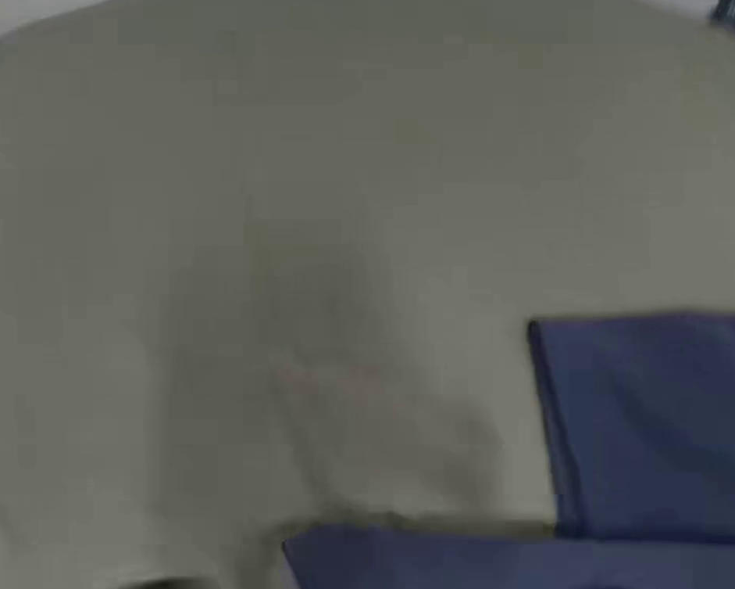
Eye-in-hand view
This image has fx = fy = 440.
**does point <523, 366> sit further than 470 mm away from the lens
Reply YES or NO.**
NO

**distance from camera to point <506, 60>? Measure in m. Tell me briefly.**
Relative to the camera, point <506, 60> sits at a depth of 0.379 m.

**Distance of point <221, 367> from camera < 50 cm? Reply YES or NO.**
YES

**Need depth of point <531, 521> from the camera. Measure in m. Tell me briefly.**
Looking through the camera, point <531, 521> is about 0.161 m away.

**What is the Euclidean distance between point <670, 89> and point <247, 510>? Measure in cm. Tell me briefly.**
The segment joining point <670, 89> and point <247, 510> has a length of 54.8 cm.

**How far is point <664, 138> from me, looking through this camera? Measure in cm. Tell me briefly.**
The distance between the lens and point <664, 138> is 32.7 cm.

